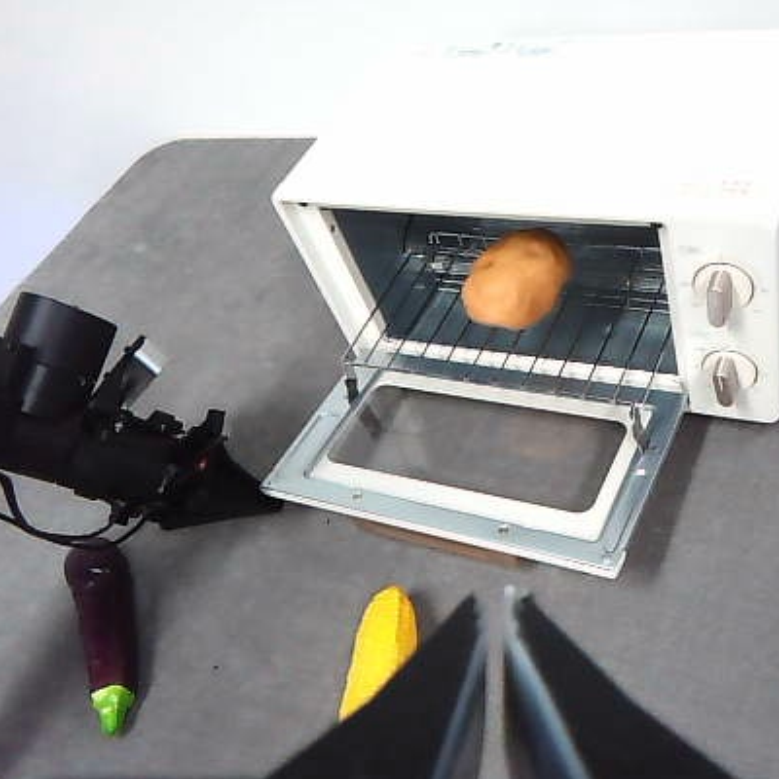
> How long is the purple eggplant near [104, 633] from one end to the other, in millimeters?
145
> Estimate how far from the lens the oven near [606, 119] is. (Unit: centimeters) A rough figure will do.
59
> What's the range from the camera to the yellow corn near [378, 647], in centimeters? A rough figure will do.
57
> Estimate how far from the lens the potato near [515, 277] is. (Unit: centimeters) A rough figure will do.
61
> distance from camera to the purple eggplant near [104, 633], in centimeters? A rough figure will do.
64
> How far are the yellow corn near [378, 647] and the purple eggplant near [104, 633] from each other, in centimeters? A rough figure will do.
22
